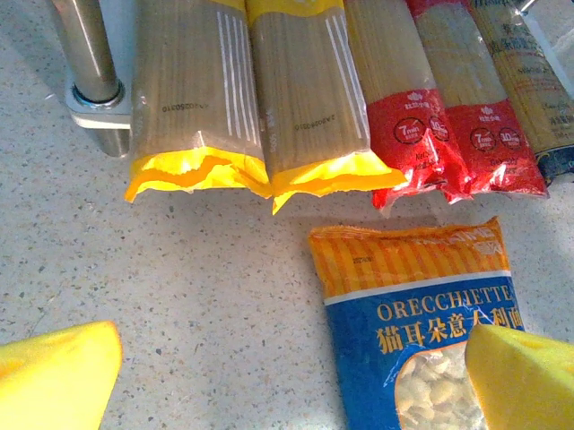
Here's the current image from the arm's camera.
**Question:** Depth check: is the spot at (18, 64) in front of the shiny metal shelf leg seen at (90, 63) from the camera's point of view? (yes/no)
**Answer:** no

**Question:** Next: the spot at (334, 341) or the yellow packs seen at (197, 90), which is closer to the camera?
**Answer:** yellow packs seen at (197, 90)

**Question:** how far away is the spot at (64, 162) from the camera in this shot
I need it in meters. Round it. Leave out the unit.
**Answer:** 0.26

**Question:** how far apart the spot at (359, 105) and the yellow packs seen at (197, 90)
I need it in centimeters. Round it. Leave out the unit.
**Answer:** 10

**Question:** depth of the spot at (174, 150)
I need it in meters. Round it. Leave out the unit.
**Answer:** 0.19

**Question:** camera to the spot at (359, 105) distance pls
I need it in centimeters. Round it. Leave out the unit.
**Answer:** 22

